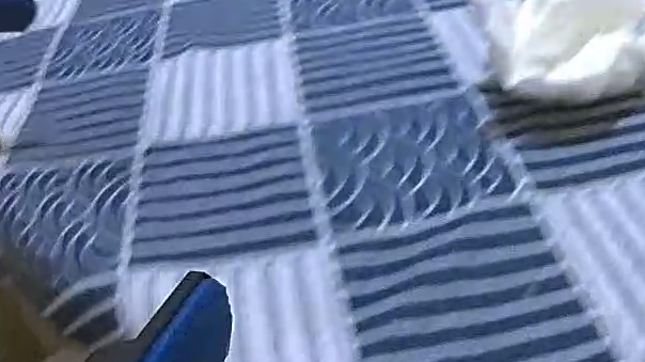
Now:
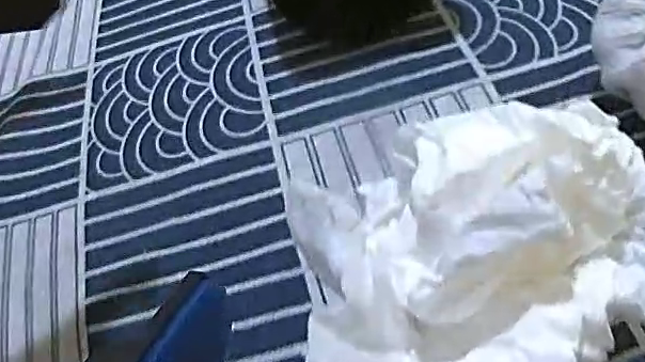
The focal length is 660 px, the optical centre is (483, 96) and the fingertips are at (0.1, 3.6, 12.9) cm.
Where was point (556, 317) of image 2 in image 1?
[605, 40]
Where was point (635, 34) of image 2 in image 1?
out of view
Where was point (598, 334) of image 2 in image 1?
[627, 56]
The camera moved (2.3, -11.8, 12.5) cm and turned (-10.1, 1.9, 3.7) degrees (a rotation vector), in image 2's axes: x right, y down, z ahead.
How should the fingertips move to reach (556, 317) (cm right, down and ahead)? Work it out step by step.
Match in image 1: (605, 40)
Lens distortion: small
Corrected for the turn = (605, 40) rotated by (10.1, -1.9, -3.7) degrees = (578, -87)
Disparity in y = -87 - 317 = -404 px
Pixels from centre = -87 - 96 = -183 px
Depth = (focal length * move down - pixels from centre * move ahead) / disparity = (660 * (-11.8) - (-183) * 12.5) / (-404) = (-7788 - (-2287.5)) / (-404) = -5500.5 / (-404) = 13.6 cm
Right of the camera ≈ 1.6 cm
Down from the camera ≈ 4.8 cm
From the fingertips = (right, down, depth) - fingertips = (1.6, 4.8, 13.6) - (0.1, 3.6, 12.9) = (1.5, 1.2, 0.7) cm
If I closed now, would that point be between the fingertips? maybe
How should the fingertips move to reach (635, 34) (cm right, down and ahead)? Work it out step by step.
Match in image 1: out of view, so can't triangulate
Depth ≈ 18.5 cm
Right of the camera ≈ 4.4 cm
Down from the camera ≈ -1.8 cm
From the fingertips = (right, down, depth) - fingertips = (4.4, -1.8, 18.5) - (0.1, 3.6, 12.9) = (4.3, -5.4, 5.6) cm
If I closed now, would that point be between the fingertips? no
